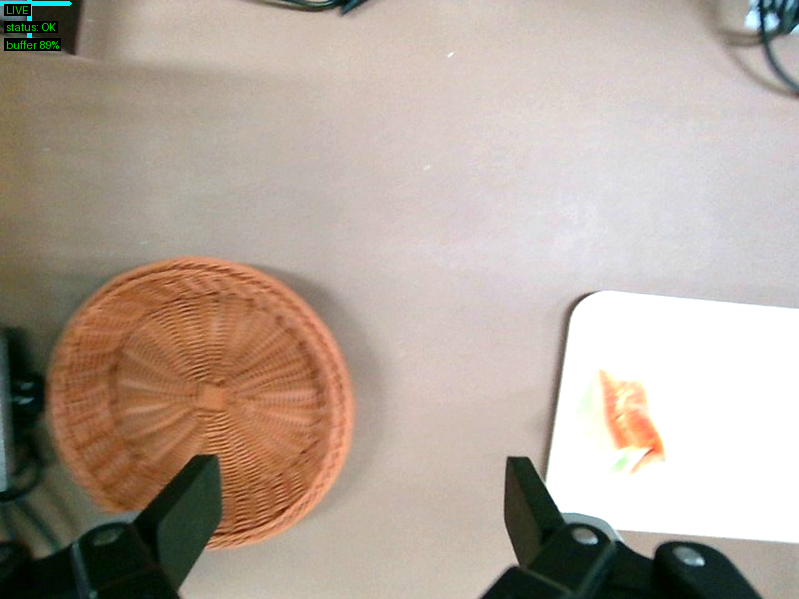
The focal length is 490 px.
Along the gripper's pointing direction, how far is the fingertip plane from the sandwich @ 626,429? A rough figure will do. 27 cm
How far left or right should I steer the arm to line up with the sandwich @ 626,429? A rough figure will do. Right: 22 cm
